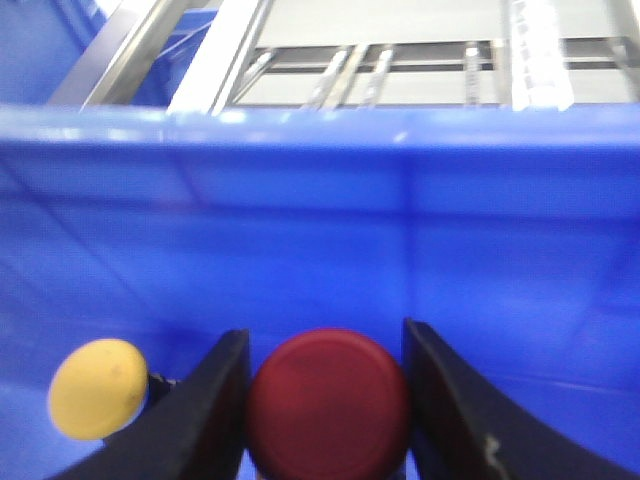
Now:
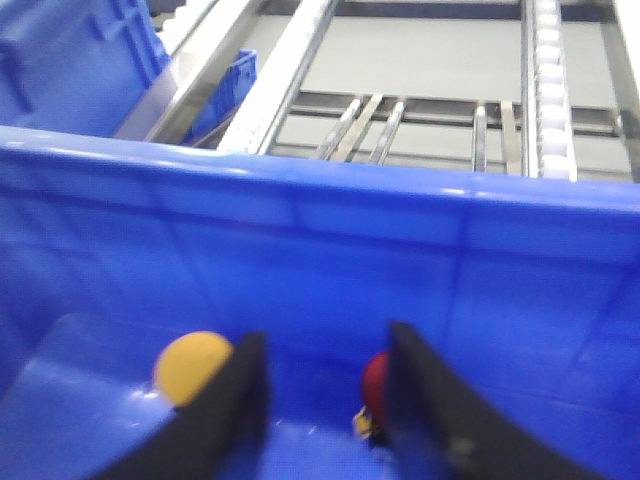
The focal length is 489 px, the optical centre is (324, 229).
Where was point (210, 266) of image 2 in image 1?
[120, 257]
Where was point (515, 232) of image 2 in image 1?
[476, 186]
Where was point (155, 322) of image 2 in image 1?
[89, 321]
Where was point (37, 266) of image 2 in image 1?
out of view
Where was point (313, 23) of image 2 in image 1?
out of view
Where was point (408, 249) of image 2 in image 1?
[344, 219]
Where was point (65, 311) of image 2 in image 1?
out of view
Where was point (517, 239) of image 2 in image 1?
[480, 196]
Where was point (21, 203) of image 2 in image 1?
out of view
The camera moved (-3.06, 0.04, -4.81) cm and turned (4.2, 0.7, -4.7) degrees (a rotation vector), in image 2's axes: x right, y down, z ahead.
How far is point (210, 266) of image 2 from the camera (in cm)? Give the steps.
Same point in image 1: (120, 257)
Lens distortion: small
With the camera's turn undone = (120, 257) rotated by (-4.2, -0.7, 4.7) degrees = (109, 276)
Disparity in x = 109 − 210 = -101 px
Pixels from centre = 109 − 324 = -215 px
Depth = (focal length × move right − pixels from centre × move ahead) / disparity = (489 × (-3.06) − (-215) × (-4.81)) / (-101) = (-1496.34 − 1034.15) / (-101) = -2530.49 / (-101) = 25.1 cm
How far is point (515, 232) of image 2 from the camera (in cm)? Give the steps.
Same point in image 1: (476, 186)
Lens distortion: small
With the camera's turn undone = (476, 186) rotated by (-4.2, -0.7, 4.7) degrees = (471, 234)
Disparity in x = 471 − 515 = -44 px
Pixels from centre = 471 − 324 = 147 px
Depth = (focal length × move right − pixels from centre × move ahead) / disparity = (489 × (-3.06) − 147 × (-4.81)) / (-44) = (-1496.34 − (-707.07)) / (-44) = -789.27 / (-44) = 17.9 cm
